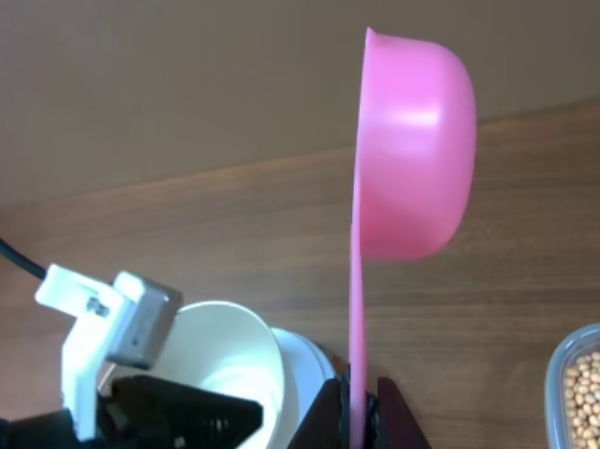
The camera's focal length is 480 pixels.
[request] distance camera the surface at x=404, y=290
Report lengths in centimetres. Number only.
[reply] 44.4
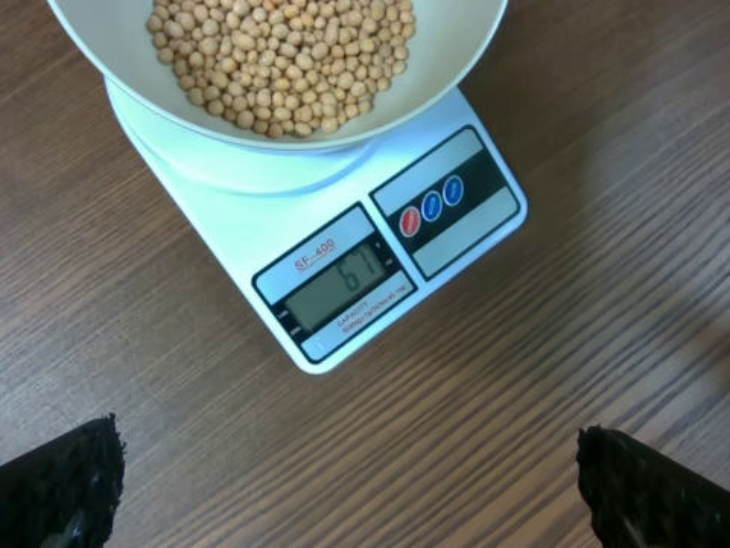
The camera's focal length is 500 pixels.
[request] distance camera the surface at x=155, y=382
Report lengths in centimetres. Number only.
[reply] 25.2
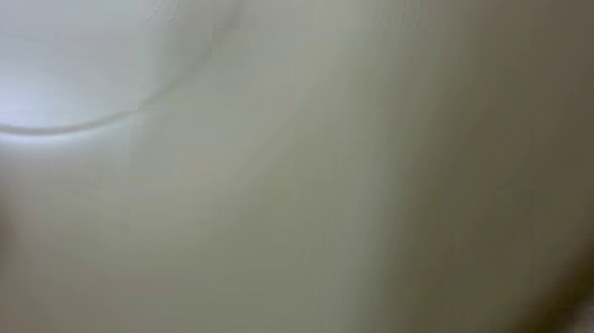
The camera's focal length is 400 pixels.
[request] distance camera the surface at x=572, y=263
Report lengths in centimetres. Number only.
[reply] 12.2
